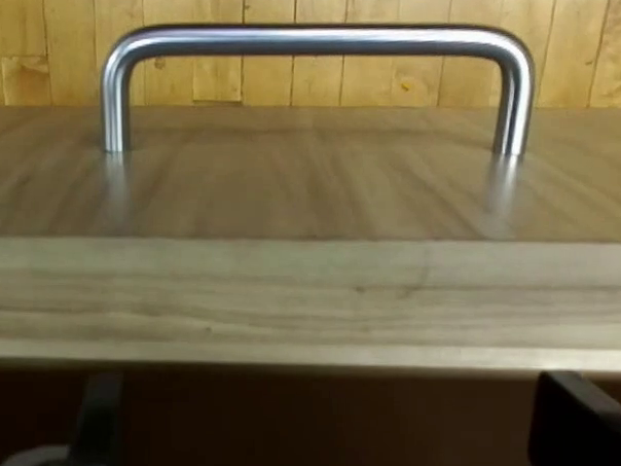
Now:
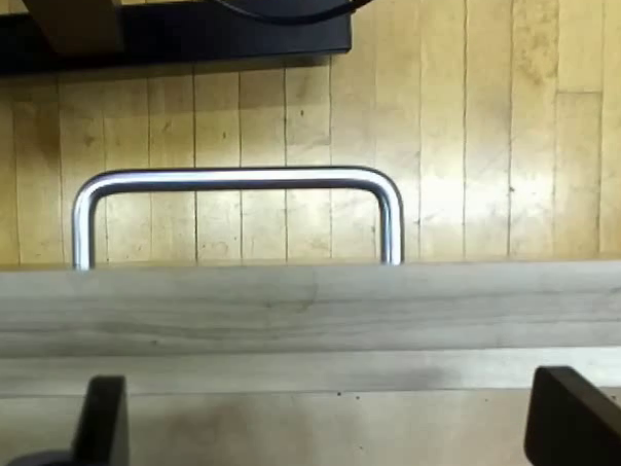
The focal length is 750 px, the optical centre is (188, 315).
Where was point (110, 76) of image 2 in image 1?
out of view
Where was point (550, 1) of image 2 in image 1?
out of view
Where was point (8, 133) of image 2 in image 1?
out of view
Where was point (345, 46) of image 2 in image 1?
out of view
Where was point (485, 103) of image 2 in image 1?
out of view
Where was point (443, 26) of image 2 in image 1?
out of view
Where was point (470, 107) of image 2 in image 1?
out of view
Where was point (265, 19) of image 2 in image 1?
out of view
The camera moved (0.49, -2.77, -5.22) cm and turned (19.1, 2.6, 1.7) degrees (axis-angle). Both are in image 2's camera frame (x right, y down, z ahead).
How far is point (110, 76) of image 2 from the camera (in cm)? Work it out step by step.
Same point in image 1: out of view, so can't triangulate
Depth by eye ≈ 93.8 cm
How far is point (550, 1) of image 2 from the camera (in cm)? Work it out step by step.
Same point in image 1: out of view, so can't triangulate
Depth by eye ≈ 95.1 cm
